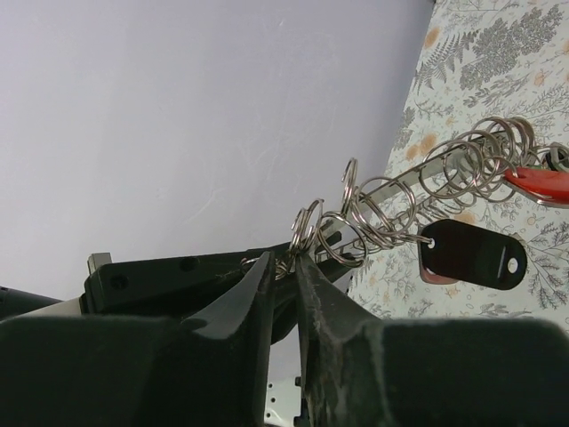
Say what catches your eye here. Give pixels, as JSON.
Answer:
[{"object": "silvery ring-link keyring chain", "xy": [356, 222]}]

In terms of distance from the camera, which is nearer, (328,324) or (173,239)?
(328,324)

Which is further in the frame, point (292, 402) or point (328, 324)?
point (292, 402)

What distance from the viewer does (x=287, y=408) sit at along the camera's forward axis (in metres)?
0.434

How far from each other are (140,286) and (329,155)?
2.044 feet

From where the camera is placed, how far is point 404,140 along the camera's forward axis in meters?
0.661

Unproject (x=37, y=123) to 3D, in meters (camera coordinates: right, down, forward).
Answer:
(-0.437, -0.165, 0.601)

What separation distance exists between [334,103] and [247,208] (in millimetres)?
286

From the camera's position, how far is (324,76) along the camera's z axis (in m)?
0.719

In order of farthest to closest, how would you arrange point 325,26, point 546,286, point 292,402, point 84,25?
point 325,26 > point 84,25 > point 292,402 > point 546,286

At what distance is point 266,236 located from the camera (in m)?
0.730

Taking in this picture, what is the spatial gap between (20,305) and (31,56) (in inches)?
22.84

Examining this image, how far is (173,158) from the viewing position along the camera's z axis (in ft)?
2.183

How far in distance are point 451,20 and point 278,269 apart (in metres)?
0.662

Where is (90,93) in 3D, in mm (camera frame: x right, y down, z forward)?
(-353, -221, 615)

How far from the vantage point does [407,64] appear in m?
0.761

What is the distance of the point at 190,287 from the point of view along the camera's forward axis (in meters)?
0.171

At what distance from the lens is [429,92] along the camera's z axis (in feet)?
2.059
